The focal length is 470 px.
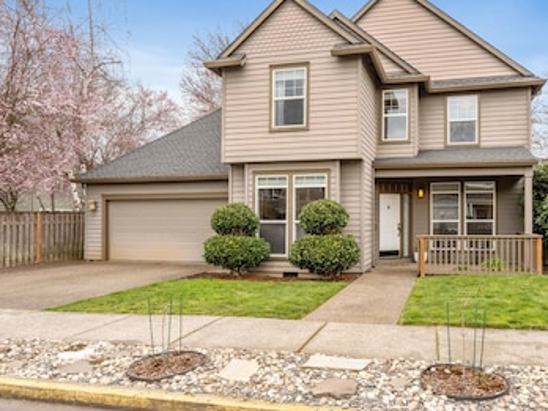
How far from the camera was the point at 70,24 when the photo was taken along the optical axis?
1789cm

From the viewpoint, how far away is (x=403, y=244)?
44.3 ft

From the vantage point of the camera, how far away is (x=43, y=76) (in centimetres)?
1437

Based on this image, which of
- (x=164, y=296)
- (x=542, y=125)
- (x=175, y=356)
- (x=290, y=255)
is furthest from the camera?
(x=542, y=125)

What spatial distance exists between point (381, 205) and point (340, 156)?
2.89 metres

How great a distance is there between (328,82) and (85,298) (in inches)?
262

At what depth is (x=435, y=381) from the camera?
4.22 meters

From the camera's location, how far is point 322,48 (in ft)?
35.6

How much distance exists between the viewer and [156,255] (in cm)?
1447

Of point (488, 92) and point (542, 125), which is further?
point (542, 125)

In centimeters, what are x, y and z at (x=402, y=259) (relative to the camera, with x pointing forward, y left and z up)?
(1345, -374, -153)

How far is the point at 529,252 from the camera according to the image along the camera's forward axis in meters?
10.2

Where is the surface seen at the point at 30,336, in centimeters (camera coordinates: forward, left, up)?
(645, 297, -159)

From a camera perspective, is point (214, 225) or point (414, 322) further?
point (214, 225)

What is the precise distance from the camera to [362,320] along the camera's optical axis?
262 inches

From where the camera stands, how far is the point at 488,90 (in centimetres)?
1235

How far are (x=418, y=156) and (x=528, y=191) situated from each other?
9.49 ft

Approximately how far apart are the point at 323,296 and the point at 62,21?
14359 millimetres

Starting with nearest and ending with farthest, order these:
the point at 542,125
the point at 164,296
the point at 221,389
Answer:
the point at 221,389, the point at 164,296, the point at 542,125

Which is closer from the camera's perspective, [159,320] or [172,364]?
[172,364]

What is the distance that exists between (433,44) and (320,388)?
1177 centimetres

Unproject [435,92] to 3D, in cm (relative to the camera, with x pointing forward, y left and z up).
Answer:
(1271, -459, 321)

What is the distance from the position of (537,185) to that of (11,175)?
1432 centimetres
